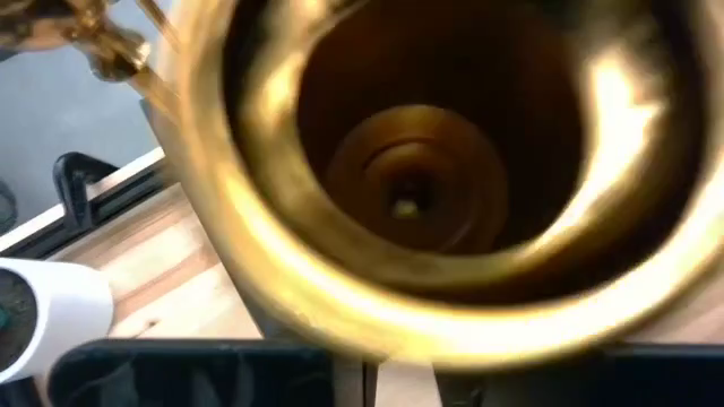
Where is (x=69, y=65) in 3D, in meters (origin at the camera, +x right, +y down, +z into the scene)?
(-1.121, -0.538, 1.376)

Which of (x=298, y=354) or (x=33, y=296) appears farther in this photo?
(x=33, y=296)

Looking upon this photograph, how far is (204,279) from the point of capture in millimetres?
346

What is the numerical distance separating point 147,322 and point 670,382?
394 millimetres

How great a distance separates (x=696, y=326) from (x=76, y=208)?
0.561m

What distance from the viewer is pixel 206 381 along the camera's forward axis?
1.41 inches

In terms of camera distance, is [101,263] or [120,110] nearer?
[101,263]

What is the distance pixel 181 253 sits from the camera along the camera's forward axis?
1.140ft

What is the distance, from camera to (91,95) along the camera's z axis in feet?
4.387

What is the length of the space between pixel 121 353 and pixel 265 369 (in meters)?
0.014

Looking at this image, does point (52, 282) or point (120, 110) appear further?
point (120, 110)

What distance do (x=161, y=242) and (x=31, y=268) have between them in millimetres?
94

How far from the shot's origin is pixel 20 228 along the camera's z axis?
35.1 cm

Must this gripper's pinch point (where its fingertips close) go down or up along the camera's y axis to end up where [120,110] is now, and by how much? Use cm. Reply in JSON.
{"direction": "up", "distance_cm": 36.7}

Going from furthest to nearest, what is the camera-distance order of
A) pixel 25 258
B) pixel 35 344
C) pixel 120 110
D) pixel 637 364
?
pixel 120 110
pixel 25 258
pixel 35 344
pixel 637 364

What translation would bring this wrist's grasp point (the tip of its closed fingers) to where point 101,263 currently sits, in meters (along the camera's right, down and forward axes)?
(-0.262, 0.036, 0.237)

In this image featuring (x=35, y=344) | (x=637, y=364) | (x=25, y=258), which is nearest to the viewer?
(x=637, y=364)

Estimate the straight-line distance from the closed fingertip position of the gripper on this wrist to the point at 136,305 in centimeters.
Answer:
33.1

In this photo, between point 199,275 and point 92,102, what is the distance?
53.93 inches

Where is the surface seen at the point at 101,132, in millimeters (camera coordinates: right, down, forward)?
(-935, -262, 1287)

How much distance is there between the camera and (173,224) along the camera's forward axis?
1.154 feet

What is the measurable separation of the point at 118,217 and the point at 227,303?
13.9 centimetres

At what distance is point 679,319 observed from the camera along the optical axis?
319 mm

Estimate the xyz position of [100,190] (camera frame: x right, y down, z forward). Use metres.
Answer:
(-0.253, -0.015, 0.346)

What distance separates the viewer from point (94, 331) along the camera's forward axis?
31.9 cm

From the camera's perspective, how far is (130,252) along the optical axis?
0.348 m

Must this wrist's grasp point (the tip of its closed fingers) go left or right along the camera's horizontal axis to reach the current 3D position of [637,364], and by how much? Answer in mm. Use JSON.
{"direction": "right", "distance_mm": 16}
